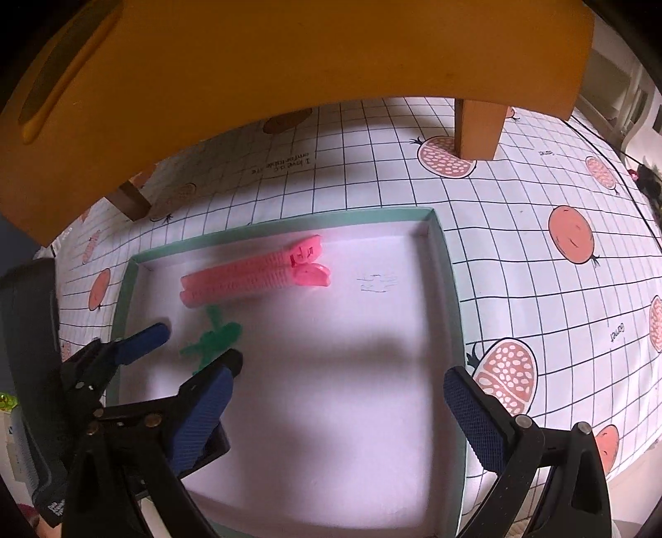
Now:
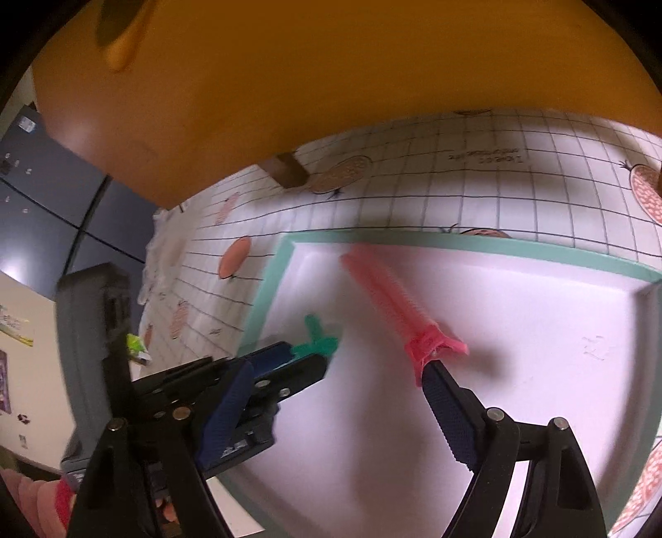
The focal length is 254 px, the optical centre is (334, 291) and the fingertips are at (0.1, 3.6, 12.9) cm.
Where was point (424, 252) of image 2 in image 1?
[223, 249]
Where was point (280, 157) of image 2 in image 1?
[128, 195]
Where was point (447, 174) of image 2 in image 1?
[248, 186]
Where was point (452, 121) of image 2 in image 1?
[261, 142]
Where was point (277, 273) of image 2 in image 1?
[128, 292]
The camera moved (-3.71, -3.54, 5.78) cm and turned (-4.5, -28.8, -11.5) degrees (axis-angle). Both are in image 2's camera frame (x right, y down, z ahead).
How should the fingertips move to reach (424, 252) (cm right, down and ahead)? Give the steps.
In image 1: (223, 249)
Lens distortion: too large to triangulate
Depth by eye ≈ 15.6 cm
Right of the camera ≈ 5.8 cm
Down from the camera ≈ -2.5 cm
Offset = (right, down, depth) - fingertips = (5.8, -2.5, 15.6) - (0.1, 3.6, 12.9) = (5.7, -6.1, 2.7) cm
Would the fingertips close on that exact spot? no
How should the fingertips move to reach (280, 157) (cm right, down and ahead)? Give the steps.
In image 1: (128, 195)
Lens distortion: too large to triangulate
Depth by eye ≈ 25.4 cm
Right of the camera ≈ -6.1 cm
Down from the camera ≈ -15.1 cm
Offset = (right, down, depth) - fingertips = (-6.1, -15.1, 25.4) - (0.1, 3.6, 12.9) = (-6.2, -18.7, 12.5) cm
Would the fingertips close on that exact spot? no
